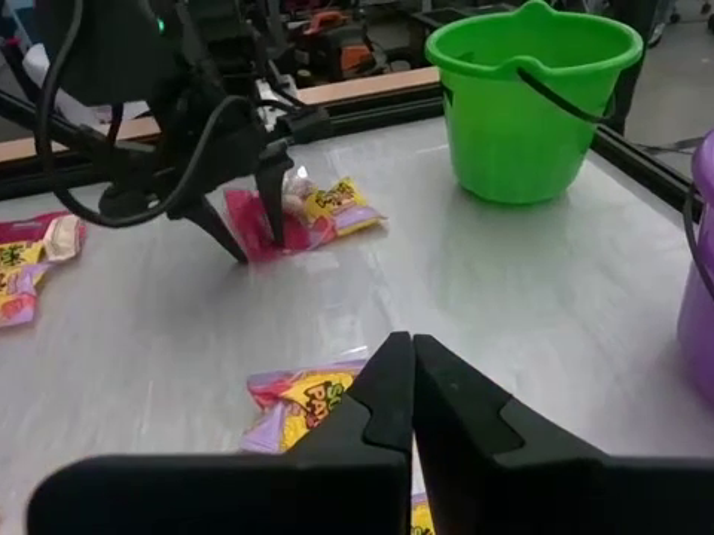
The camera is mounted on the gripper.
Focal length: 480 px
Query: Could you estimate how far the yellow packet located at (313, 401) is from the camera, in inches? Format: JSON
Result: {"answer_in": 11.0}
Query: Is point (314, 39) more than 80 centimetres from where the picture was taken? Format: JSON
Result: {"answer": true}
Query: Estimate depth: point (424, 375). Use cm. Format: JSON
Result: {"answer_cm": 8.3}
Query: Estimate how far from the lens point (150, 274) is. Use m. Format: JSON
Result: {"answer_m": 0.413}
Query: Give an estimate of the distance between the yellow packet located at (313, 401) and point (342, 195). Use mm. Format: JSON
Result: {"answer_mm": 218}
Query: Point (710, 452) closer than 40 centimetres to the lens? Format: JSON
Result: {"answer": true}
